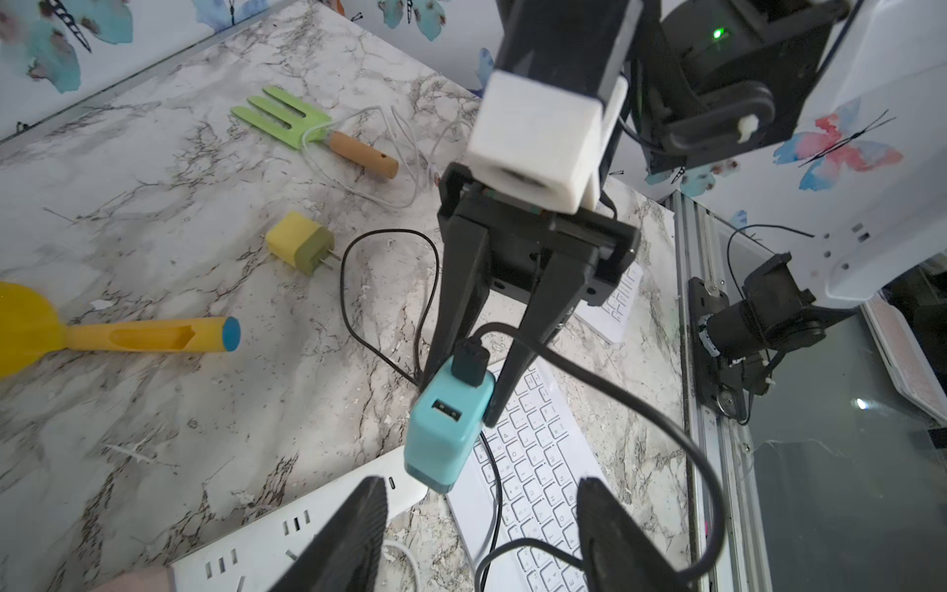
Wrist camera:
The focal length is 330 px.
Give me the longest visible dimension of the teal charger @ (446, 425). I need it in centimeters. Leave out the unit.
4.6
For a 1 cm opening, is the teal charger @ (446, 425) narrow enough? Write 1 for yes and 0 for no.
0
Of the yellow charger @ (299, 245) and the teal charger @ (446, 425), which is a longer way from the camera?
yellow charger
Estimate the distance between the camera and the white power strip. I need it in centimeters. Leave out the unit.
20.9
